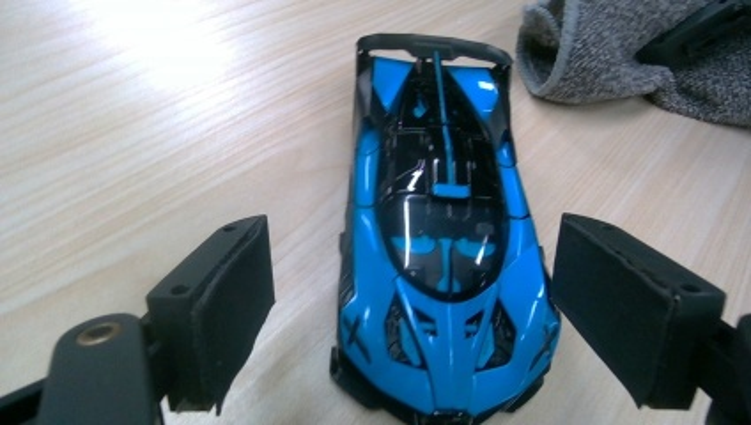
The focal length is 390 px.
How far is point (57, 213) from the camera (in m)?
0.141
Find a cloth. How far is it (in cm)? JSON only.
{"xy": [583, 36], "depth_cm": 18.5}
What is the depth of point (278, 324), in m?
0.126
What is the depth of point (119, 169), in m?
0.155
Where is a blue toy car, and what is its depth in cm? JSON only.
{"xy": [449, 323], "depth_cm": 10.9}
